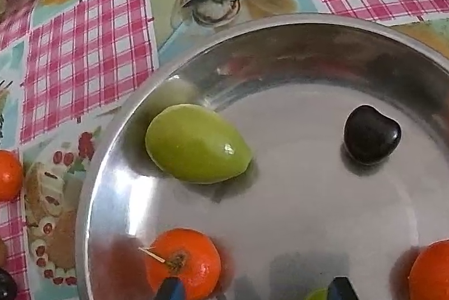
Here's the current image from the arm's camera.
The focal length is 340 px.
Operator: Scanning the image like a line of Arabic text, which would you come to first, the tangerine @ (446,278) or the small dark fruit @ (371,134)?
Robot: The tangerine
Operator: If I tell someone standing where the camera is to look right of the small dark fruit @ (371,134) to find the tangerine @ (446,278), is that correct advice?
Robot: Yes
Operator: If the photo is cropped starting at the lower edge, would the tangerine @ (446,278) be removed before the small dark fruit @ (371,134)?
Robot: Yes
Operator: With sorted(objs, key=lambda o: o.x), would the steel bowl @ (306,218) appear before or after a detection at the image's centre column?
Robot: After
